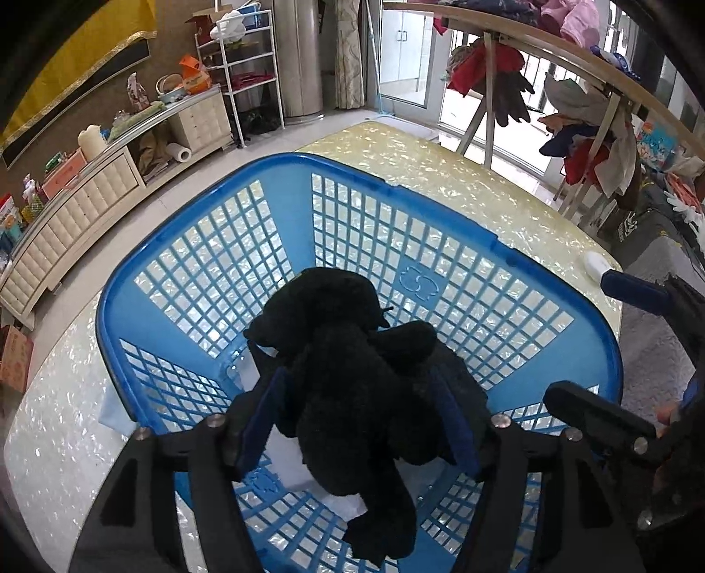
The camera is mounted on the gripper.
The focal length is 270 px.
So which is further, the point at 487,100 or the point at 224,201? The point at 487,100, by depth.
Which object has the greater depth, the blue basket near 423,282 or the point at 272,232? I'd go with the point at 272,232.
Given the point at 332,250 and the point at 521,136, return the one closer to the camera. The point at 332,250 is closer to the camera.
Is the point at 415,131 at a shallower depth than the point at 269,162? no
